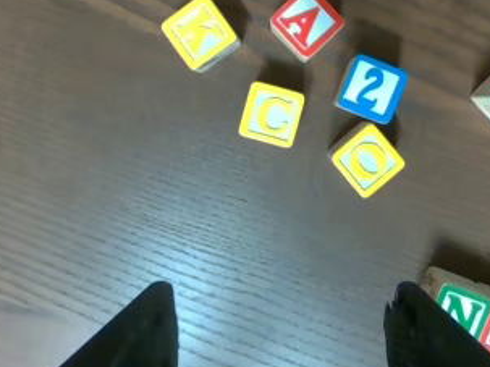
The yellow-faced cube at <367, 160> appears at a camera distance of 28.1 cm.
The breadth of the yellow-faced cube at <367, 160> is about 2.9 cm.
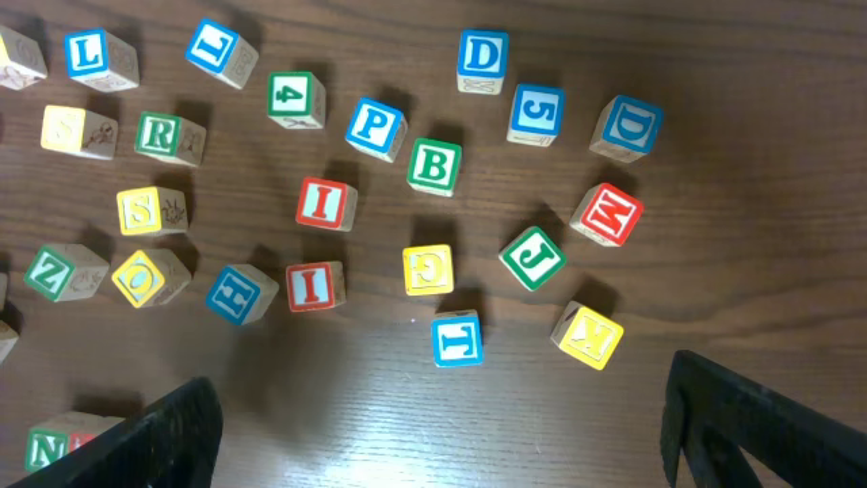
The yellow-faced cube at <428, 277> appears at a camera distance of 27.8 cm.
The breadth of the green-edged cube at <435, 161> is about 3.1 cm.
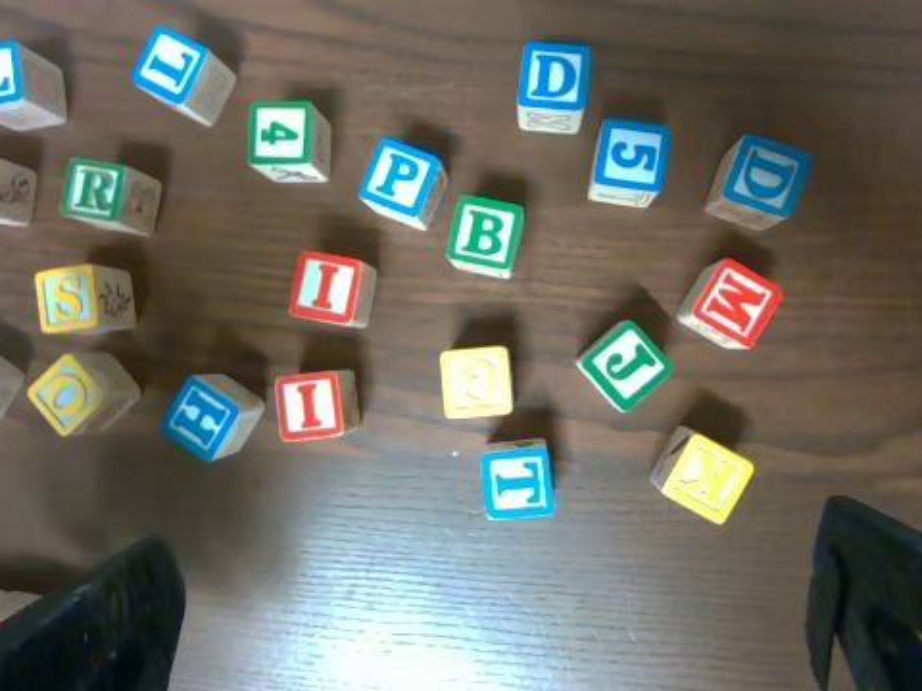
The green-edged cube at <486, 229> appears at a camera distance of 27.9 cm.
